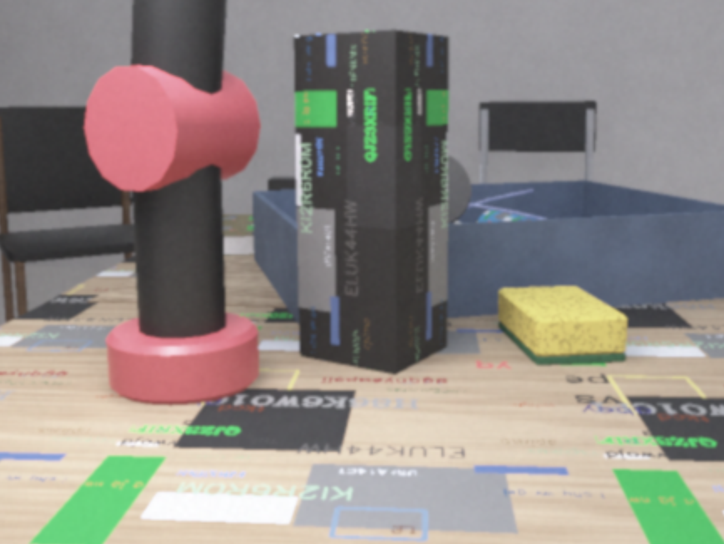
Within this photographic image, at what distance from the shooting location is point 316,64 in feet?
1.75

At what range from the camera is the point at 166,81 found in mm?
459

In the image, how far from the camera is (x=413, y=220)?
54.2 cm

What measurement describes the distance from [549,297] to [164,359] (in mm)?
281

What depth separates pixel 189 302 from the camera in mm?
499

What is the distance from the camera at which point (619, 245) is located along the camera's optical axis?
0.70 meters

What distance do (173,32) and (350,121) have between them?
12.3 cm

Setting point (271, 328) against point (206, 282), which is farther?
point (271, 328)

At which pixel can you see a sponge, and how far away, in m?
(562,325), 0.556 m

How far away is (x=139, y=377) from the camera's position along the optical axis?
48.9 centimetres

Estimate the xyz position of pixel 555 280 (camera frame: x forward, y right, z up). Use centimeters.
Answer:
(69.5, 15.8, -0.6)

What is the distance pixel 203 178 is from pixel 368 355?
157 millimetres

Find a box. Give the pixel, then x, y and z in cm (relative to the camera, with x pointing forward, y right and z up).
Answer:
(372,196), at (52.9, 0.6, 4.7)

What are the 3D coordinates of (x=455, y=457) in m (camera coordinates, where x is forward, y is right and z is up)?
(0.420, 0.046, -0.090)

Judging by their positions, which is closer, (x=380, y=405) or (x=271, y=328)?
(x=380, y=405)

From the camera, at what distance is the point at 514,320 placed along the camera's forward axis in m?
0.60

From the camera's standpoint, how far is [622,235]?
70.2 cm

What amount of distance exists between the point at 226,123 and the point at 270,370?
6.48 inches
